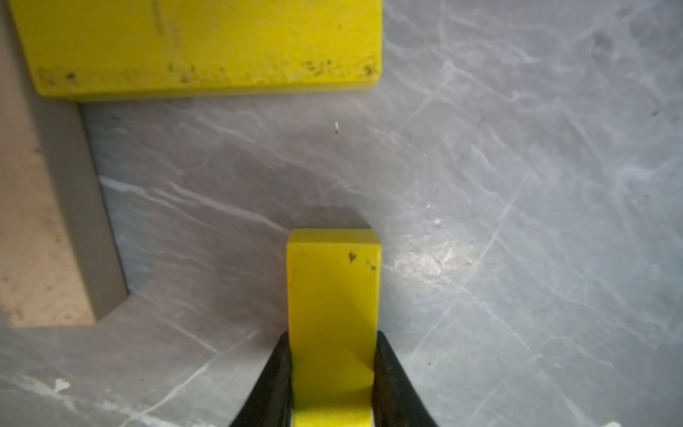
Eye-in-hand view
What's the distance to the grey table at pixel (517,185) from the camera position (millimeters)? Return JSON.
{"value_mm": 82}

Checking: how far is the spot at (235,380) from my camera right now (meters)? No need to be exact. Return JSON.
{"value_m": 0.10}

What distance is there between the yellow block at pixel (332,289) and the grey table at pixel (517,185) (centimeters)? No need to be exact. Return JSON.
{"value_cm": 7}

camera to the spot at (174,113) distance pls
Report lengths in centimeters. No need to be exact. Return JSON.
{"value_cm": 7}

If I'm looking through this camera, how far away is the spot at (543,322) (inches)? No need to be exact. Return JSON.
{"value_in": 4}

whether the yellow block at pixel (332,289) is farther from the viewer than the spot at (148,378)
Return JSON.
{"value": false}

